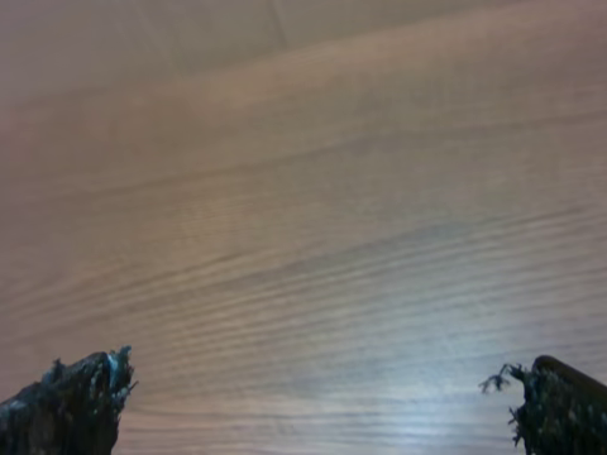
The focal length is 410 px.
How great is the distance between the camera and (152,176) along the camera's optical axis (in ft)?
1.404

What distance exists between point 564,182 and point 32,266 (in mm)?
480

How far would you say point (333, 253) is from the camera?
12.92 inches

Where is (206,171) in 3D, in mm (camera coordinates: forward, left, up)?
(411, 94, 55)

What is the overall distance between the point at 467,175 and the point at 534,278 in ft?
0.326

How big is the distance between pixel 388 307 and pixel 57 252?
0.323 metres

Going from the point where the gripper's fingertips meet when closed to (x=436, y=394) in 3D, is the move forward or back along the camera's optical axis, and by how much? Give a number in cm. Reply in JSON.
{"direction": "forward", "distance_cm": 16.3}

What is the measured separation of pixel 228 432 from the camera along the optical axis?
28.3 cm

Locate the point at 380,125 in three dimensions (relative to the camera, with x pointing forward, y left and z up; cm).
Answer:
(38.0, -7.2, 9.5)

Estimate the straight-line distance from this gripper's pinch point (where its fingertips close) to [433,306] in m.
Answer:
0.211

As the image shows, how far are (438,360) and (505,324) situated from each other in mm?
52

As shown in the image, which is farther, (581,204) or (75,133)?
(75,133)

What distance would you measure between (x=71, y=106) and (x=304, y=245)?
385 millimetres

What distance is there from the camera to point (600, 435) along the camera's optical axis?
68mm

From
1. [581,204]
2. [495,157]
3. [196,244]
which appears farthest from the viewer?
[196,244]

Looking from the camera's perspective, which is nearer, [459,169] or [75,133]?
[459,169]

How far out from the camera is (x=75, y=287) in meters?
0.383

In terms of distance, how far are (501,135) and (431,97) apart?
0.251 feet

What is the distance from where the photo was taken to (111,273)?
1.244ft

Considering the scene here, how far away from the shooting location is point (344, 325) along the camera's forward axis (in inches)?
11.70

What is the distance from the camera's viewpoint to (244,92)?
0.455m

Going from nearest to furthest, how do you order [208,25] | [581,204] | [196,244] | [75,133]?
[581,204] → [196,244] → [208,25] → [75,133]

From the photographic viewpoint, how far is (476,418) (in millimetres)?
246

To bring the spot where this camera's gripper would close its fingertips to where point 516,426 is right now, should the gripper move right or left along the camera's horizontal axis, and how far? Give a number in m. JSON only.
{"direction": "right", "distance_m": 0.121}

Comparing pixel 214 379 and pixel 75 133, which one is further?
pixel 75 133

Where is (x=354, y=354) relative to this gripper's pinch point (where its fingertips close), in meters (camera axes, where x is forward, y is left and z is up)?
(0.190, -0.030, -0.054)

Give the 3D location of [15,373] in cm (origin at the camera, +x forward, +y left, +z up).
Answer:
(35.4, 23.7, -12.1)
